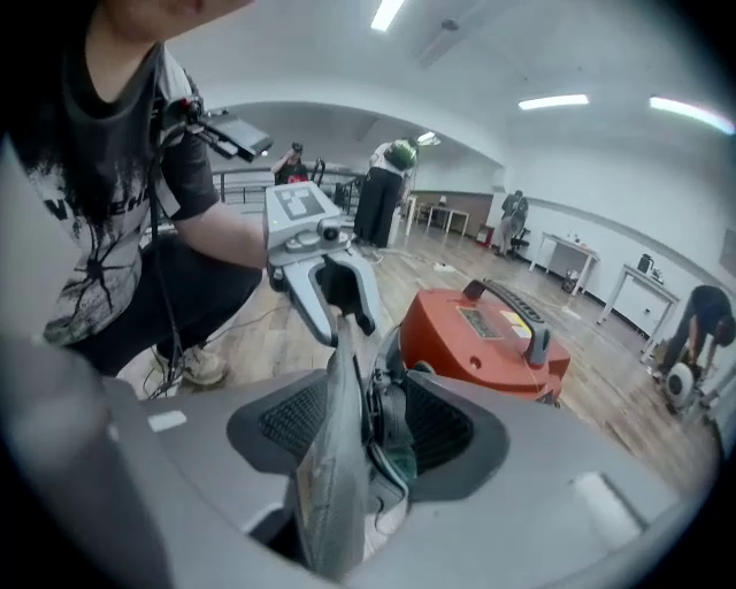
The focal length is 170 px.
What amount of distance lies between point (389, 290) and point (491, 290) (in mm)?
1002

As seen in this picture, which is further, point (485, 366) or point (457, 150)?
point (457, 150)

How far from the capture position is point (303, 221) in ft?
0.619

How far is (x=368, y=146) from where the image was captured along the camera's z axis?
15.682 feet

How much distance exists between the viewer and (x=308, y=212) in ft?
0.642

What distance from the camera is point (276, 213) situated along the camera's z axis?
0.580 ft

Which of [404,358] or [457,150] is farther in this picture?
[457,150]

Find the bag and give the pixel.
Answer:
[334, 483]

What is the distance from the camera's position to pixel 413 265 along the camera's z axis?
5.852 ft

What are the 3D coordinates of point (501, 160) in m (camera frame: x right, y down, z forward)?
(3.489, -3.375, 3.322)

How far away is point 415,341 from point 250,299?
1.016 meters

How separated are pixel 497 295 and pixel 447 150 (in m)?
6.666

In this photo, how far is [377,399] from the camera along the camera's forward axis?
14.8 centimetres

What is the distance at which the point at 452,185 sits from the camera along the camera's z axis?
491.7 centimetres

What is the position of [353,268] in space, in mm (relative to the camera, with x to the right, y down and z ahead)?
(-21, -24, 212)

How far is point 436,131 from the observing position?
9.006ft

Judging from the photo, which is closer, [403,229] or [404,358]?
[404,358]

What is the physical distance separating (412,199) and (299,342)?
3326 millimetres
